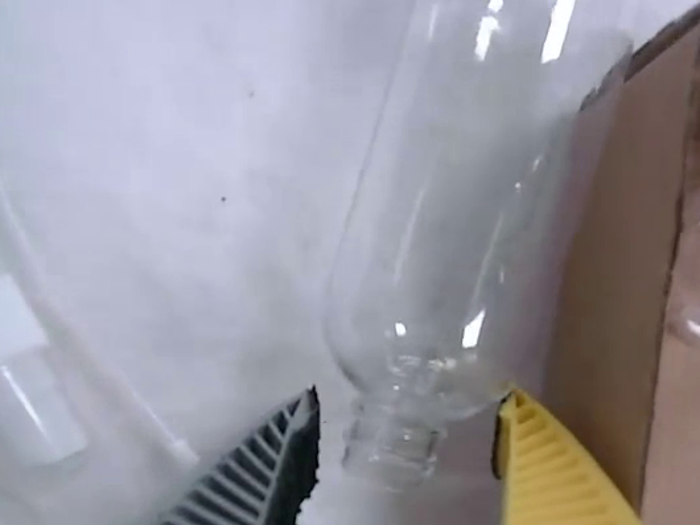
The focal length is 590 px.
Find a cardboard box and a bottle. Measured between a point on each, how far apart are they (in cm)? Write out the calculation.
Cardboard box: at (682, 422), depth ≈ 14.1 cm
Bottle: at (444, 283), depth ≈ 14.1 cm
Offset across the image ≈ 6.5 cm
Depth offset = 14.1 - 14.1 = 0.0 cm
Distance = sqrt(offset across the image^2 + depth offset^2) = sqrt(6.5^2 + 0.0^2) = 6.5 cm
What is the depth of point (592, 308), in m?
0.122
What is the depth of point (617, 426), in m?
0.104
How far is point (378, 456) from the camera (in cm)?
13.7
